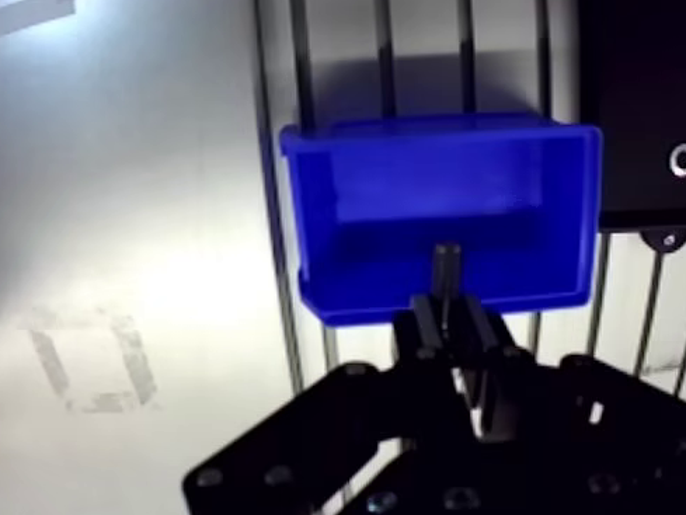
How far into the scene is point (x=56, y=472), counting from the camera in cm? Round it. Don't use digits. forty-three centimetres
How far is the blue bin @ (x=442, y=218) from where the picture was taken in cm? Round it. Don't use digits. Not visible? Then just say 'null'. thirty-four centimetres
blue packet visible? no
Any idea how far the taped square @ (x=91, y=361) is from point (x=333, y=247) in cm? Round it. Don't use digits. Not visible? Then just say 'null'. twenty-one centimetres
